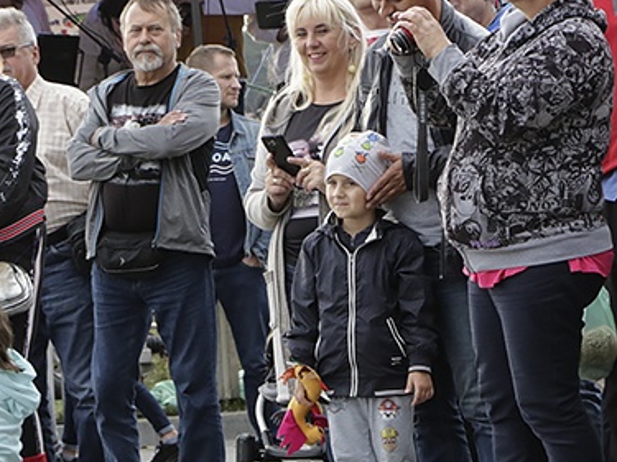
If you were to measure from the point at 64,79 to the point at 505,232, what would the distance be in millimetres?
19154

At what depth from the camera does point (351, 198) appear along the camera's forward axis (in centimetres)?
1564

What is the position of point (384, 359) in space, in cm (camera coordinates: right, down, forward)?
(25, 42, 1558)

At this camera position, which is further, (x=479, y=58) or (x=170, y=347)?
(x=170, y=347)

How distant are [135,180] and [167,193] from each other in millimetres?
145

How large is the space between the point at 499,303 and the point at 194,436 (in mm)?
5177

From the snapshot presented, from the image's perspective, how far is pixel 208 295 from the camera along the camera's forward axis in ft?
62.9

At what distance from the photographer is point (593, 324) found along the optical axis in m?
15.2

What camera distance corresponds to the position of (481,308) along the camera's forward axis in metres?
14.6

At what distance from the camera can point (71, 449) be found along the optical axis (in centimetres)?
2530

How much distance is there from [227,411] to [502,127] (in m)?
16.4

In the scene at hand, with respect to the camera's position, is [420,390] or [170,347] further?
[170,347]

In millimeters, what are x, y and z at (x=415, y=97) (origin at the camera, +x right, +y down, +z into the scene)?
(355, -442, 15703)

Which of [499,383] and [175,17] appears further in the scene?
[175,17]

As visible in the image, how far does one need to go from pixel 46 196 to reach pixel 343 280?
435 centimetres

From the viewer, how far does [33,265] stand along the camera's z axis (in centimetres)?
1935

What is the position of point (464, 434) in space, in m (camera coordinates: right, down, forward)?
(0.53, 0.69, 16.08)

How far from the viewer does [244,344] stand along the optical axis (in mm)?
21891

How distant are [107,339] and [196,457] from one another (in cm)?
68

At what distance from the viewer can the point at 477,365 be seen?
1476 cm

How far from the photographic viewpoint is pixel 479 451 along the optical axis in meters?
16.0
